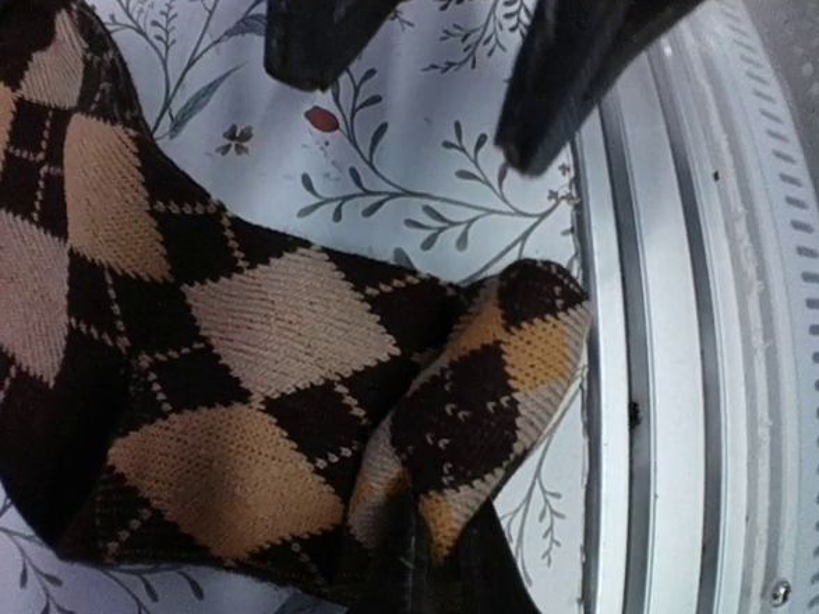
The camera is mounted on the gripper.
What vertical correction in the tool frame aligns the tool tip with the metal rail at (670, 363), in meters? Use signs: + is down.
-0.007

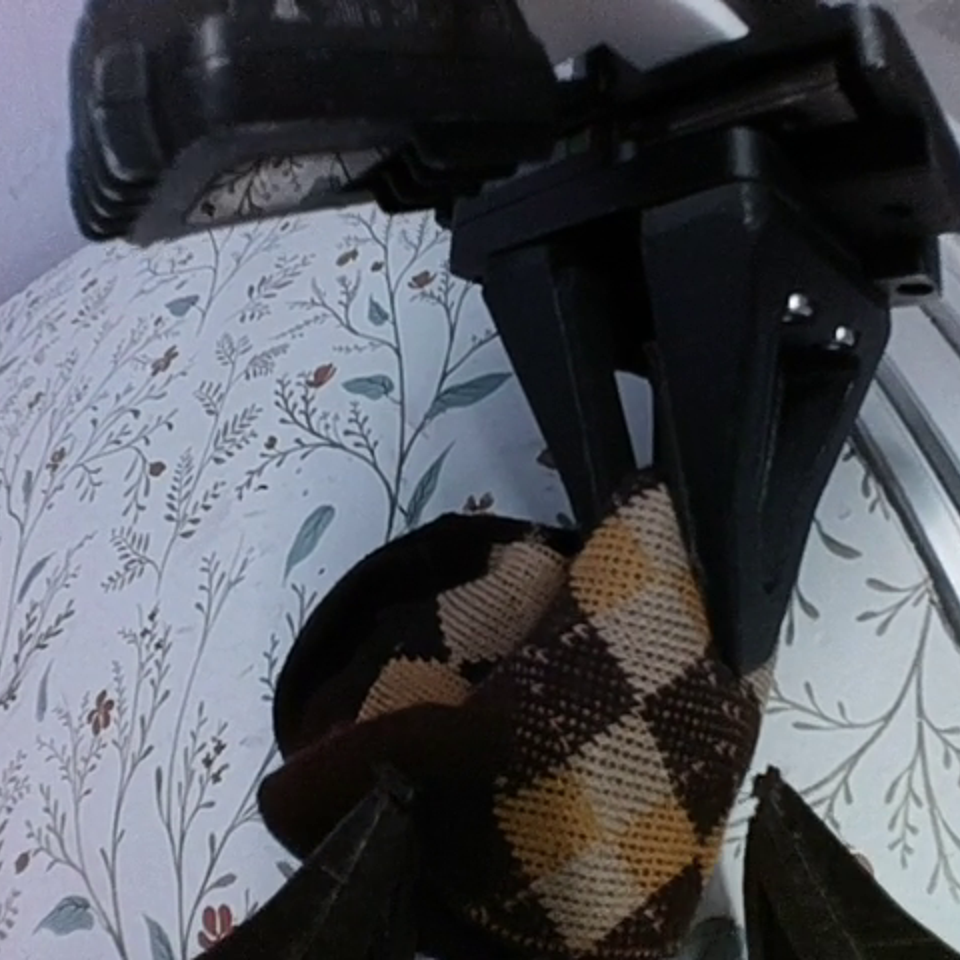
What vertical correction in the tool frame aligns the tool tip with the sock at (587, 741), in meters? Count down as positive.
-0.013

